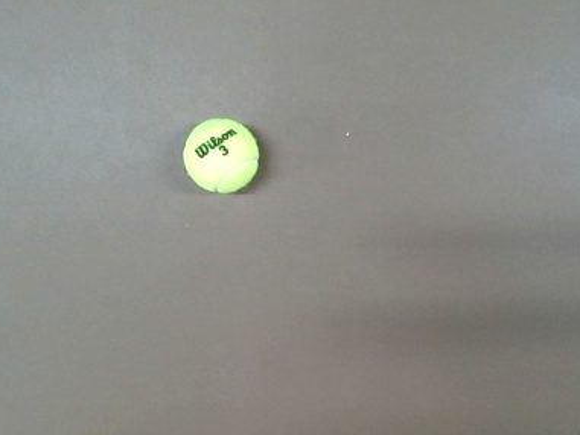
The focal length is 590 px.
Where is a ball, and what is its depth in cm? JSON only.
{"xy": [223, 155], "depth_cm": 52.4}
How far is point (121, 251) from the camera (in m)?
0.596
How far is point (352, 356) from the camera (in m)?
0.622
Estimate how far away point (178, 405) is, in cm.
62.4
